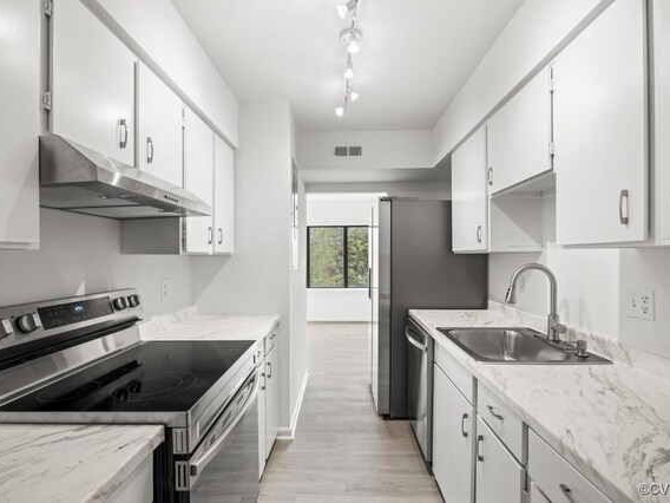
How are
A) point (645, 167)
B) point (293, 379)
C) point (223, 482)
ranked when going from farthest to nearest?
point (293, 379)
point (223, 482)
point (645, 167)

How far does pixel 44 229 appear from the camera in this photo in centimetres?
138

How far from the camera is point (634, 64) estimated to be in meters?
1.10

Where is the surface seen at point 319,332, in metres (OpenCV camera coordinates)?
(-0.27, 1.39, 6.33)

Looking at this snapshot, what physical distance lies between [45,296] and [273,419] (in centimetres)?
162

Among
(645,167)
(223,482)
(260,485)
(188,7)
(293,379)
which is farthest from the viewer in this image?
(293,379)

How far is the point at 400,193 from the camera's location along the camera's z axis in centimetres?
421

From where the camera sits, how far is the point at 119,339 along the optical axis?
1.69 metres

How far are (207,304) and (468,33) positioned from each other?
2.45 metres

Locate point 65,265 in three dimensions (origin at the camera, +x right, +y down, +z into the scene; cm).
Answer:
(-109, 6, 149)

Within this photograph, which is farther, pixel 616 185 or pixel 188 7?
pixel 188 7

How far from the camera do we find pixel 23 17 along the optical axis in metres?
0.93

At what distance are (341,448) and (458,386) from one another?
1.22m

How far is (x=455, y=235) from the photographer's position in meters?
2.83

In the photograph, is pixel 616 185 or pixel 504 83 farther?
pixel 504 83

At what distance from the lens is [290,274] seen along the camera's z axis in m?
2.85

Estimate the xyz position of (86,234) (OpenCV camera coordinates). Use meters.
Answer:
(-1.09, -0.07, 1.62)

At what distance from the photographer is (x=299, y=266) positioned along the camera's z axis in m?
3.53

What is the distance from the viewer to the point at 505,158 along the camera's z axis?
2034 mm

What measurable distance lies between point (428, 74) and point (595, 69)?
1.37 metres

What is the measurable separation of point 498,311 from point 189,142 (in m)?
2.40

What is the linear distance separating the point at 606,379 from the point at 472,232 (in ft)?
4.31

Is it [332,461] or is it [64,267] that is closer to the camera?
[64,267]
